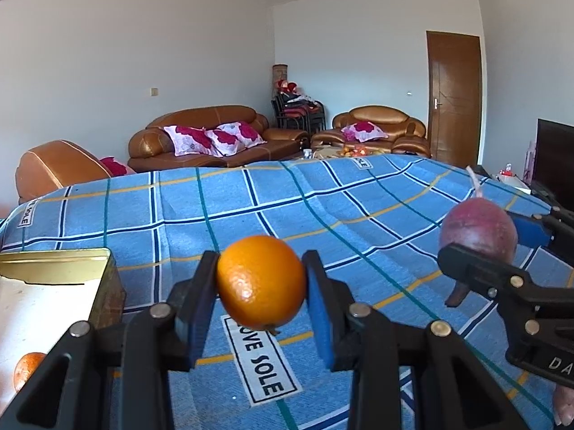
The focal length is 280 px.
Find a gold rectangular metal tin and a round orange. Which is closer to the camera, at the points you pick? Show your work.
Gold rectangular metal tin: at (57, 259), depth ≈ 23.1 cm
Round orange: at (262, 285), depth ≈ 9.3 cm
Depths: 9.3 < 23.1
Closer: round orange
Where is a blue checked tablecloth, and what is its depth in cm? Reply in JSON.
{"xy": [223, 215], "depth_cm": 40.0}
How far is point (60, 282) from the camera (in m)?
0.237
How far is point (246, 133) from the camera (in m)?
3.089
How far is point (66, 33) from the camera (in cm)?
170.4
